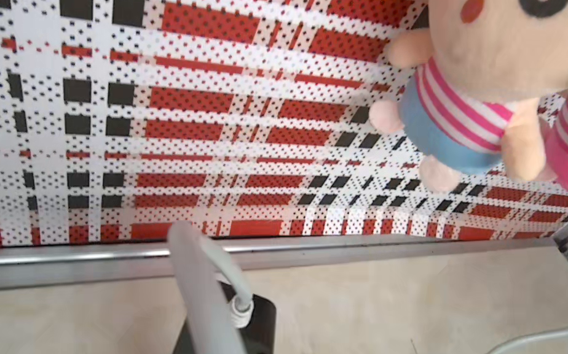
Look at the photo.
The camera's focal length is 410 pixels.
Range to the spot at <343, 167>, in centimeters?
About 48.4 cm.
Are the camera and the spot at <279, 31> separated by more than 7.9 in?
Yes.
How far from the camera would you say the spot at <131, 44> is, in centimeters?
About 28.8 cm.
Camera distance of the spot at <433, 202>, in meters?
About 0.597 m.
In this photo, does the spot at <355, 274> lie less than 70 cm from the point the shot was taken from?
Yes.
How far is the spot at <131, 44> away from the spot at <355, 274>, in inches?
About 14.0 in.
